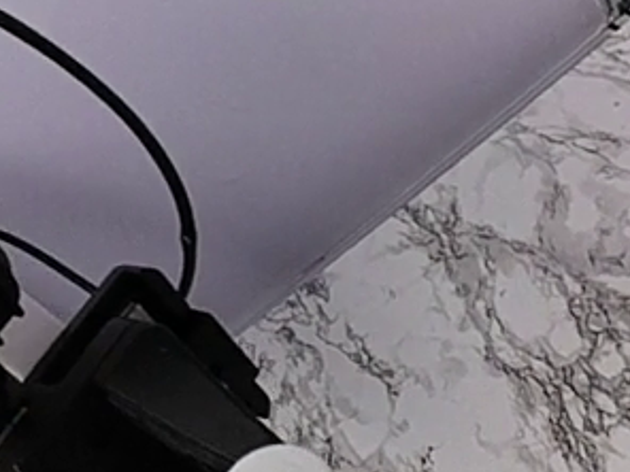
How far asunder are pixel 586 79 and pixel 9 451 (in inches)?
27.31

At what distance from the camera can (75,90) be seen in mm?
616

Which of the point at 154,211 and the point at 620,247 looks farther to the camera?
the point at 154,211

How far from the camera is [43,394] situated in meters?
0.163

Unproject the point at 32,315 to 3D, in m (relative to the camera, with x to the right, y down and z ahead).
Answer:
(-0.072, 0.021, 0.178)

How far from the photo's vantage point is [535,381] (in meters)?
0.525

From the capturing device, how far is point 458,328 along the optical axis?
1.956 feet

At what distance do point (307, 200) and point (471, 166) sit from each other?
0.562ft

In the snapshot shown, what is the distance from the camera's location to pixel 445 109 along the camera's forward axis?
777 millimetres

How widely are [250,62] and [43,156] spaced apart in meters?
0.210

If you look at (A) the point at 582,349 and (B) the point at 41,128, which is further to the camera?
(B) the point at 41,128

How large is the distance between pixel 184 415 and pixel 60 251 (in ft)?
1.886

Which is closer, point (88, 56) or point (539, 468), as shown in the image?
point (539, 468)

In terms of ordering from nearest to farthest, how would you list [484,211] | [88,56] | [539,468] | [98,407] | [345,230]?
[98,407]
[539,468]
[88,56]
[484,211]
[345,230]

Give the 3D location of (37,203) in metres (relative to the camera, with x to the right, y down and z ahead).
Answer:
(-0.258, -0.028, 0.649)

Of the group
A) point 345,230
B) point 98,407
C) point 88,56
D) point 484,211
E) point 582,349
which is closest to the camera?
point 98,407

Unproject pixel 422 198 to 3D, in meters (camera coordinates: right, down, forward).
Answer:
(0.107, -0.037, 0.727)

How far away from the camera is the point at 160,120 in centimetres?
65.9

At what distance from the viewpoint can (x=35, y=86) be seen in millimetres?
599

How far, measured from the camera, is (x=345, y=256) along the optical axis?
2.392ft

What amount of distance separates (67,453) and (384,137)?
0.639 metres

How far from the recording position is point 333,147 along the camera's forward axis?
742mm

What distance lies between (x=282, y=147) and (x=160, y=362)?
57.4 cm
